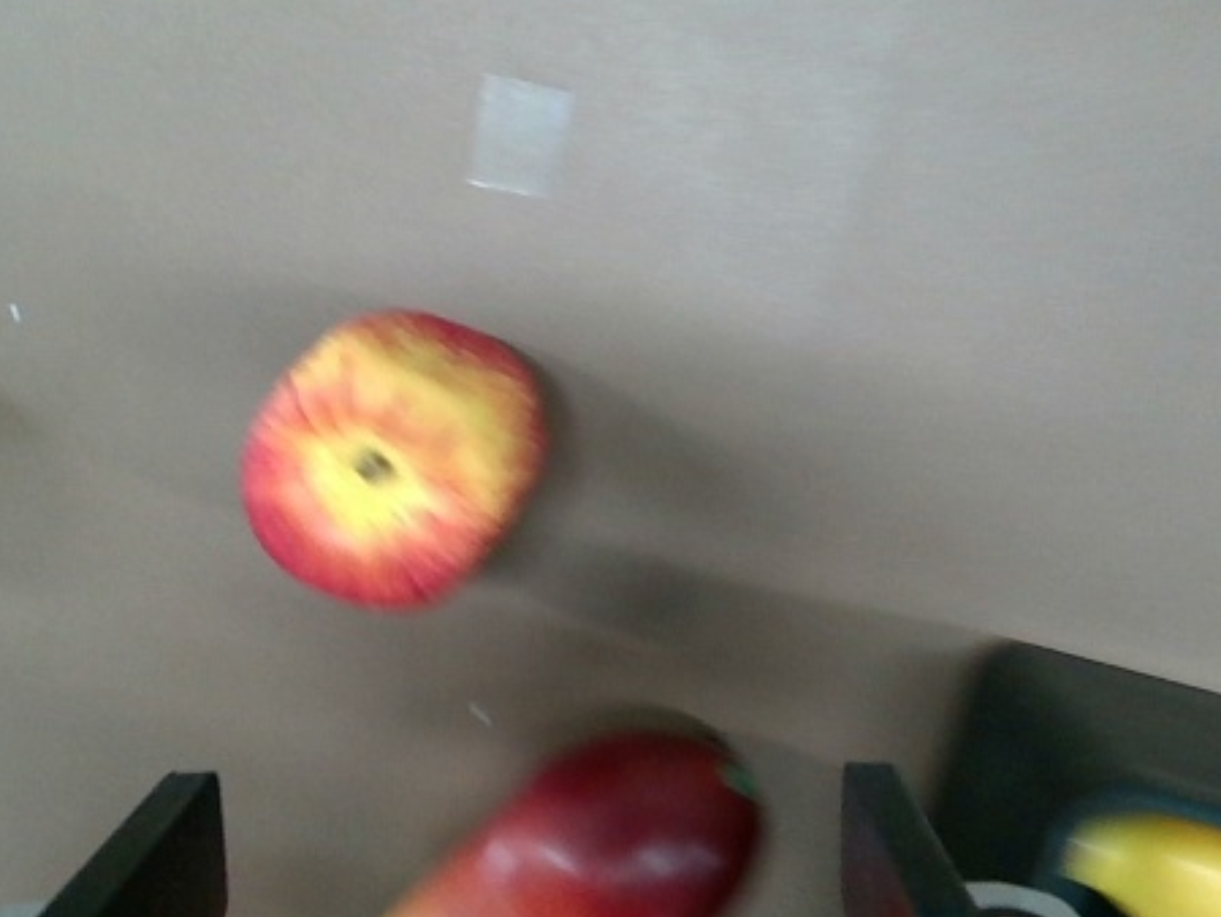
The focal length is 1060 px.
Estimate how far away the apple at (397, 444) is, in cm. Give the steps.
True size ~ 7.2 cm
Edge pixels: (325, 590), (458, 323)
Apparent size = sqrt((458 - 325)**2 + (590 - 323)**2) = 298 px
Depth = focal length * true size / apparent size = 1060 * 7.2 / 298 = 25.6 cm
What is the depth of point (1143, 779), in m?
0.211
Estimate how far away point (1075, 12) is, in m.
0.272
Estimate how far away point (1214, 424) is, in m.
0.286
